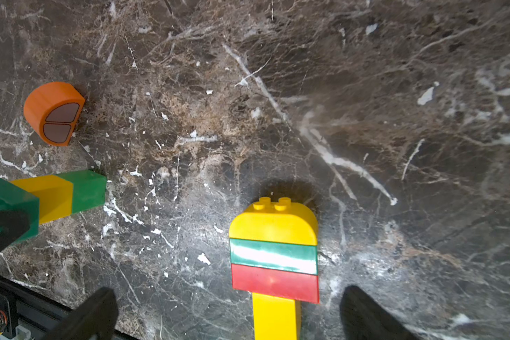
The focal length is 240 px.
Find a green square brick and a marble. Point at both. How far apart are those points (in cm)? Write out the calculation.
Green square brick: at (88, 181), depth: about 25.2 cm
Marble: at (359, 87), depth: about 16.4 cm
Difference across the image: about 25.0 cm
Depth difference = 25.2 - 16.4 = 8.8 cm
Straight-line distance = sqrt(difference across the image^2 + depth difference^2) = sqrt(25.0^2 + 8.8^2) = 26.5 cm
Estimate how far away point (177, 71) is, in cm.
21.9
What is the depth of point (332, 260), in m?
0.18
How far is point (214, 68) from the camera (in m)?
0.20
